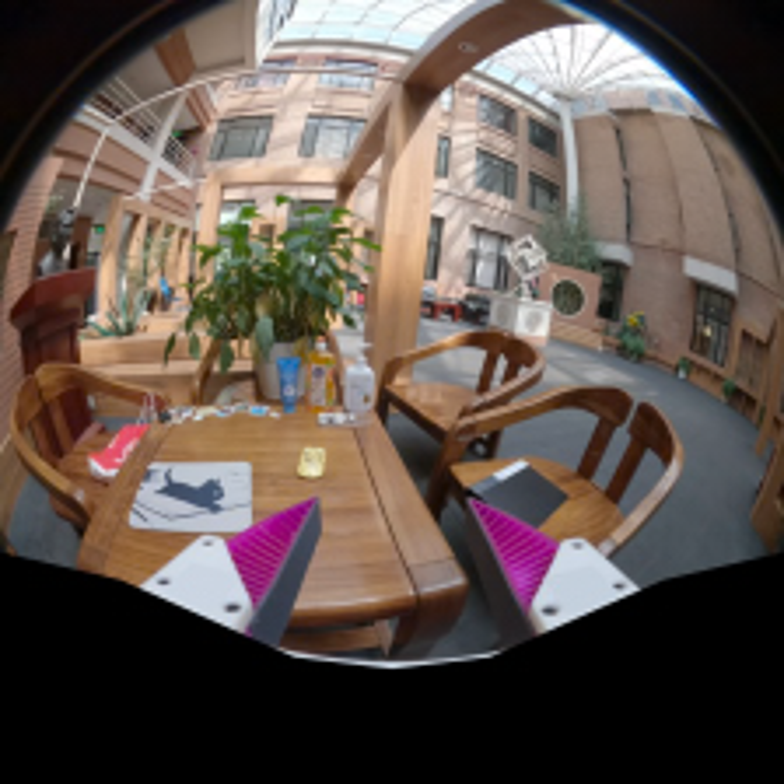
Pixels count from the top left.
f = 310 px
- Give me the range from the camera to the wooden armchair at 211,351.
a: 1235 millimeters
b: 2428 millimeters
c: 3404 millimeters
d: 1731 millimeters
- a
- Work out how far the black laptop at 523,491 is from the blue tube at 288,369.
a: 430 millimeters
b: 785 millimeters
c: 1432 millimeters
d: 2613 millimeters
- b
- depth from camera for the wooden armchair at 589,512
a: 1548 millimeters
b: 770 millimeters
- b
